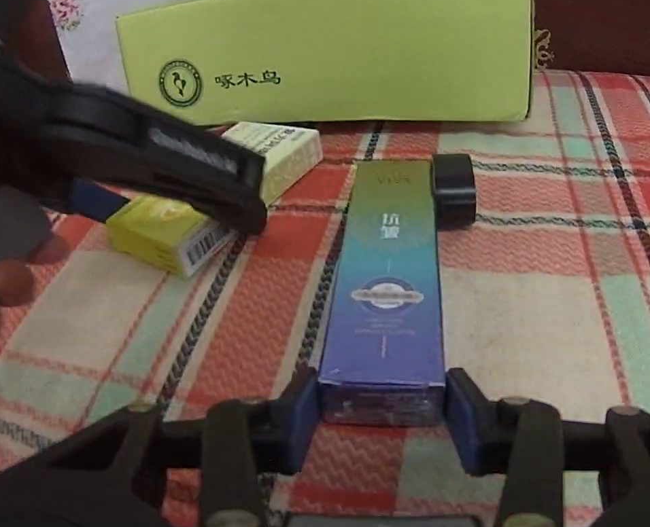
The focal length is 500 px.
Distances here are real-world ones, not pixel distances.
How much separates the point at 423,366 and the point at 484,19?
217 mm

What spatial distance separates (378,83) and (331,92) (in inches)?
1.19

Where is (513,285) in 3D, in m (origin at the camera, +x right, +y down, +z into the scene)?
(0.080, 0.010, 0.206)

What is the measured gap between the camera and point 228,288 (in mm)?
230

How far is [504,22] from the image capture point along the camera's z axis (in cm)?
25.1

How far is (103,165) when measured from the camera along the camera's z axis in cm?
15.2

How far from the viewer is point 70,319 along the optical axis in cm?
23.2

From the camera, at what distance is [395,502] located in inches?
5.60

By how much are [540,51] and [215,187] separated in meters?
0.359

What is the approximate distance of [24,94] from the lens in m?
0.124

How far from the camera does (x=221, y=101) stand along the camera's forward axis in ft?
1.062

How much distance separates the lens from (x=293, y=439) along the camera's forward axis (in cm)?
9.7

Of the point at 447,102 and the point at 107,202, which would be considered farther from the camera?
the point at 447,102

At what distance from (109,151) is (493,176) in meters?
0.207

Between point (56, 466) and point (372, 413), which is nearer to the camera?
point (56, 466)

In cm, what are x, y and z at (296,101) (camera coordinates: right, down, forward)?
(-2.0, -10.3, 31.2)

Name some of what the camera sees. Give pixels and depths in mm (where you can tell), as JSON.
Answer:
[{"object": "long blue box", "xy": [389, 292], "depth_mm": 152}, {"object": "plaid cloth", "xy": [617, 292], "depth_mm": 192}, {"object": "black ring", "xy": [455, 190]}]
